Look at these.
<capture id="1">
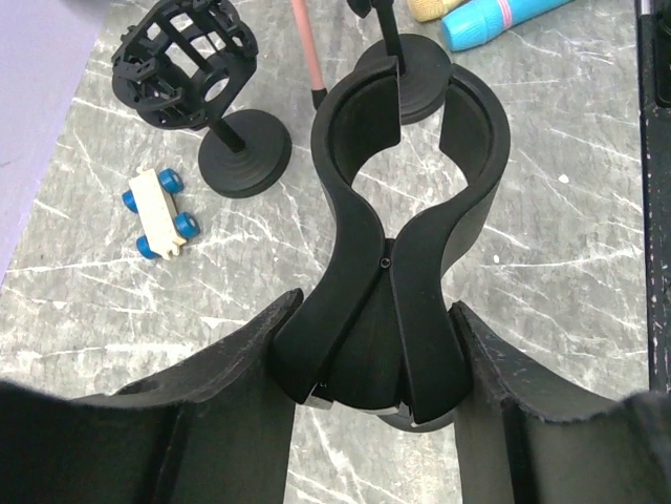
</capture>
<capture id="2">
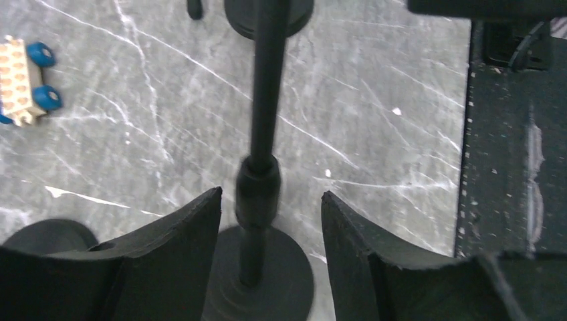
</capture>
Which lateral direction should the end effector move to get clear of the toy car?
Right
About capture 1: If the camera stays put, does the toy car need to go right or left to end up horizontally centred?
Right
